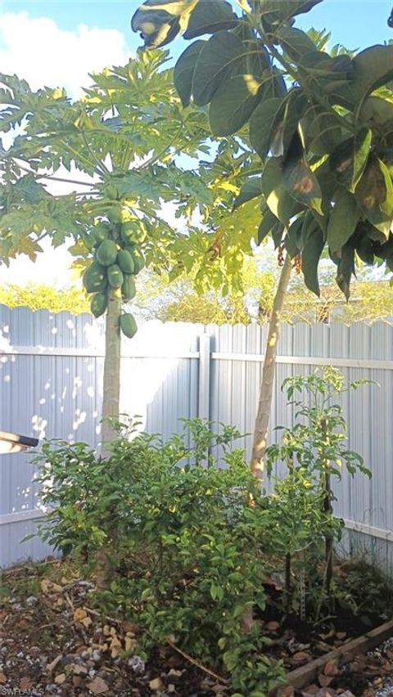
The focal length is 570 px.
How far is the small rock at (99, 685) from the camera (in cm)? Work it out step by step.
Opposite edges: (93, 678), (107, 692)
Physical size ≈ 6.2 cm
Size in pixels = √((107 − 93)² + (692 − 678)²) = 20 px
Distance from the camera = focal length × physical size / size in pixels = 570 × 6.2 / 20 = 176.7 cm
